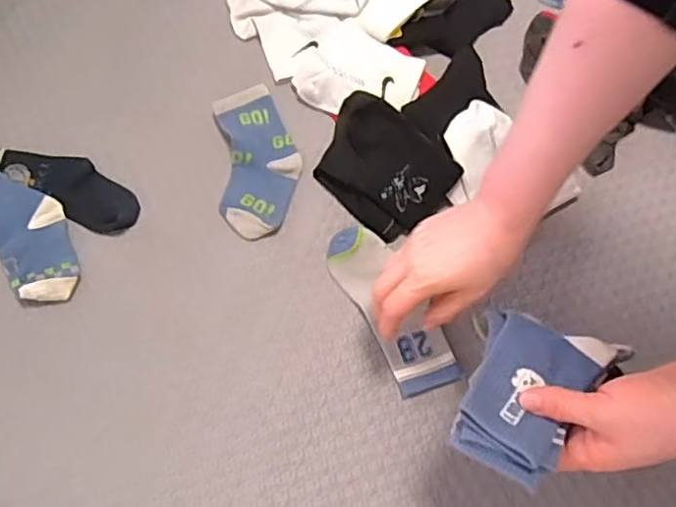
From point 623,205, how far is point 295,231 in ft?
1.152

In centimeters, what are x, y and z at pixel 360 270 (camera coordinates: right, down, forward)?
(2.1, 1.7, 59.7)

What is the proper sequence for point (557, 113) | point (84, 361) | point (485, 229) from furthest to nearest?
point (84, 361) → point (485, 229) → point (557, 113)

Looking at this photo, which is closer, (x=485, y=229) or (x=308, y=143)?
(x=485, y=229)

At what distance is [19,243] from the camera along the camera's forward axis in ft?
1.870

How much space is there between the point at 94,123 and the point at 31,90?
0.078 meters

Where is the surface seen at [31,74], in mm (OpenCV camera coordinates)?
(-334, -196, 641)

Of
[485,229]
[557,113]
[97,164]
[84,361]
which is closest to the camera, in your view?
[557,113]

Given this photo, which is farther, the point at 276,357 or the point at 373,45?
the point at 373,45

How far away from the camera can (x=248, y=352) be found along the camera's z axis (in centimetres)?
57.7

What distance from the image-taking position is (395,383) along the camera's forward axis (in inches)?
22.66

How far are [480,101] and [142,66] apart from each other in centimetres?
37.1

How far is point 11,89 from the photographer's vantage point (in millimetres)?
629

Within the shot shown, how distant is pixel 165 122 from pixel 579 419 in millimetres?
490

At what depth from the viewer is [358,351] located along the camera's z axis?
22.92 inches

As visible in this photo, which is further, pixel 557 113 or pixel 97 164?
pixel 97 164

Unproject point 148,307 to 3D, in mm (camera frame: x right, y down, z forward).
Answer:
(-184, 52, 578)

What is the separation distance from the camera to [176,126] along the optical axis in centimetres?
64.5

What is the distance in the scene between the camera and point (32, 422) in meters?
0.537

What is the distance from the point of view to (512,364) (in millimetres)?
434

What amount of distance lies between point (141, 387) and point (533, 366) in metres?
0.348

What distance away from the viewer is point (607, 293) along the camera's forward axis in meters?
0.620

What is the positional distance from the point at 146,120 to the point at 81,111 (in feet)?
0.228
